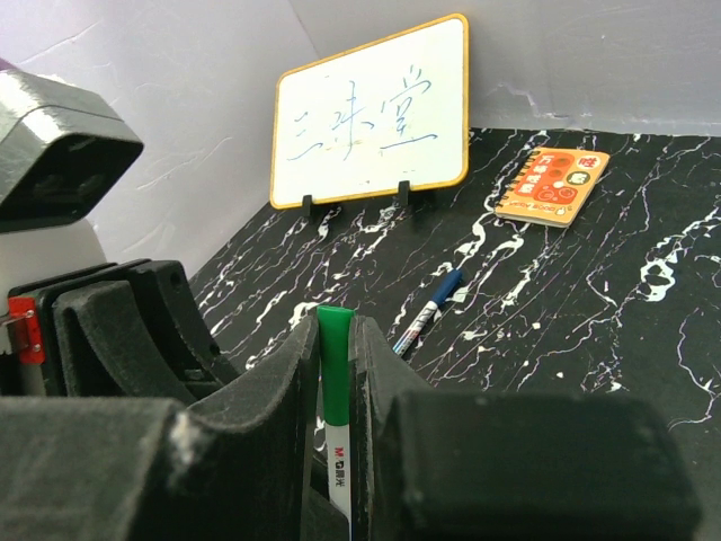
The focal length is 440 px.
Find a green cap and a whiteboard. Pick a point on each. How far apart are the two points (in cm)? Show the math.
Green cap: at (334, 320), depth ≈ 14.2 cm
Whiteboard: at (372, 117), depth ≈ 57.1 cm
Gap in the image plane ≈ 21.8 cm
Depth gap = 57.1 − 14.2 = 42.9 cm
Straight-line distance = √(gap in the image plane² + depth gap²) = √(21.8² + 42.9²) = 48.1 cm
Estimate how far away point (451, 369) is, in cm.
37.5
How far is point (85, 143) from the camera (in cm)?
12.4
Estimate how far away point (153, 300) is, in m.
0.163
